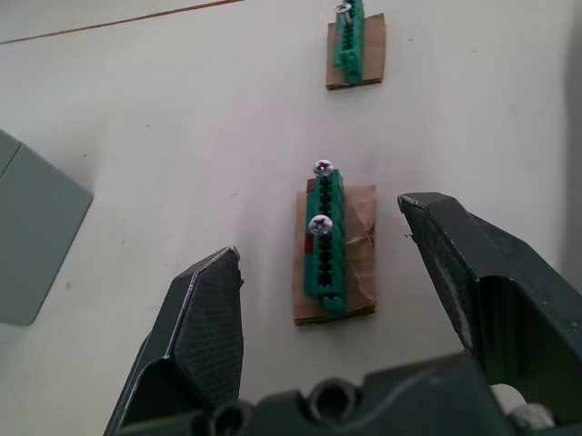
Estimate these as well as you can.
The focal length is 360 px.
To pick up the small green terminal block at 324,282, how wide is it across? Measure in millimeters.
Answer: 12 mm
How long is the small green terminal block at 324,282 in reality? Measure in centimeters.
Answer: 4.8 cm
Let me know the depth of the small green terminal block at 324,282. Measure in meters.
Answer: 0.101 m
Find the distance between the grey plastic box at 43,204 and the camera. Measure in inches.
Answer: 5.9 in
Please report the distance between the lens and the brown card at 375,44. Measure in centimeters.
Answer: 15.6 cm
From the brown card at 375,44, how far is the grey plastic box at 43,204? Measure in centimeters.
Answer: 15.9 cm
